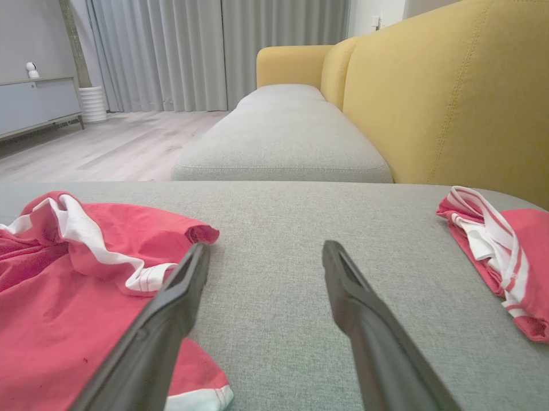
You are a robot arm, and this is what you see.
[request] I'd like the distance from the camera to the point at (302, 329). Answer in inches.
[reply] 8.0
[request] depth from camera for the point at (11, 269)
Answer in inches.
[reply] 8.3
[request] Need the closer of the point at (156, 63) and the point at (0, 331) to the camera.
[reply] point at (0, 331)
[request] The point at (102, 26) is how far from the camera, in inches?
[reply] 135.4
